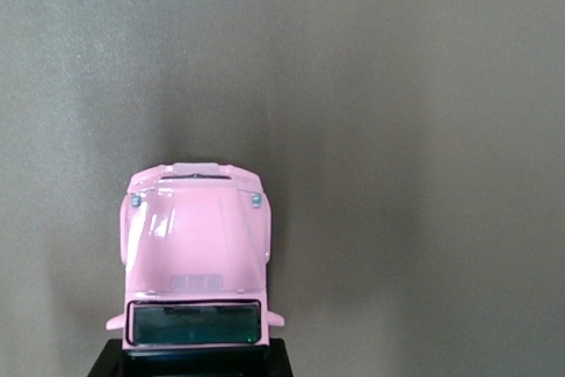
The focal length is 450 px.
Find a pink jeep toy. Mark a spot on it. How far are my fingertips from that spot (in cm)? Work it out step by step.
Where the fingertips would meet: at (194, 361), depth ~ 16.4 cm
Pink jeep toy: at (194, 218), depth ~ 14.2 cm
Ahead = object depth - fingertip depth = 14.2 - 16.4 = -2.2 cm
Right of the fingertips ~ 0.1 cm
Down from the fingertips ~ -5.4 cm
Total distance = sqrt(ahead**2 + right**2 + down**2) = sqrt((-2.2)**2 + 0.1**2 + (-5.4)**2) = 5.8 cm
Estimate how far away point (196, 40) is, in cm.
16.2
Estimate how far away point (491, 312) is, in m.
0.187
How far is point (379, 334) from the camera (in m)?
0.184
